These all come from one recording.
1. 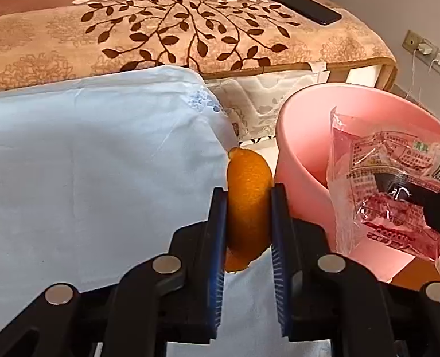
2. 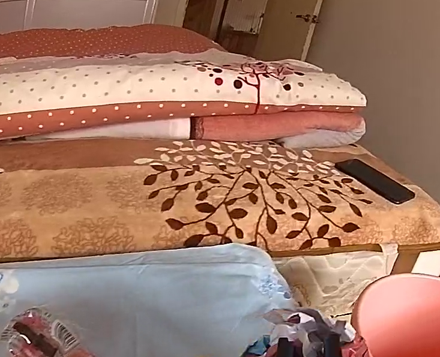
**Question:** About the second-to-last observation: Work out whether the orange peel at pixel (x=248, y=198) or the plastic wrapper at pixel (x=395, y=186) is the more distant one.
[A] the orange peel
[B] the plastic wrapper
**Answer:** [B]

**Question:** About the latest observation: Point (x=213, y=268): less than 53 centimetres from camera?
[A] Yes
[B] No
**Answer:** [A]

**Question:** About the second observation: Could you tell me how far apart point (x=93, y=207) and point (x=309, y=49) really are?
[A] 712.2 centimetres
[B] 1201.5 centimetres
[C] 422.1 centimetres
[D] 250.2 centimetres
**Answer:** [D]

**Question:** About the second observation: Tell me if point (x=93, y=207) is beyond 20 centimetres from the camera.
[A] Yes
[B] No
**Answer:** [A]

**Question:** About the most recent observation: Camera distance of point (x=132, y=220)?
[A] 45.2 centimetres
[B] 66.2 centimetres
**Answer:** [A]

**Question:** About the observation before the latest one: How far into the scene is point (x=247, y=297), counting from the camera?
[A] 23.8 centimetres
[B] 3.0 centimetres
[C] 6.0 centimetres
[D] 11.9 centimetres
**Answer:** [A]

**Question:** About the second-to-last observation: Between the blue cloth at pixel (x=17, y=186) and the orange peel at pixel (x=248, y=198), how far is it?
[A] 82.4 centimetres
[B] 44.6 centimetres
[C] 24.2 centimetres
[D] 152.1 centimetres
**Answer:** [C]

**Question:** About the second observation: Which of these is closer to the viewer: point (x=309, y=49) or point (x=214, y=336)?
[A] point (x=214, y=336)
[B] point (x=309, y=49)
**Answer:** [A]

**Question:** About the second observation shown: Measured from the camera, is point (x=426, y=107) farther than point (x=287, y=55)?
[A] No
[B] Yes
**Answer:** [A]

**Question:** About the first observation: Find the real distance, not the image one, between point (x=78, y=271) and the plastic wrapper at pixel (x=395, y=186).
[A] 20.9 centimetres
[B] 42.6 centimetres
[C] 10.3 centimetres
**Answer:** [A]

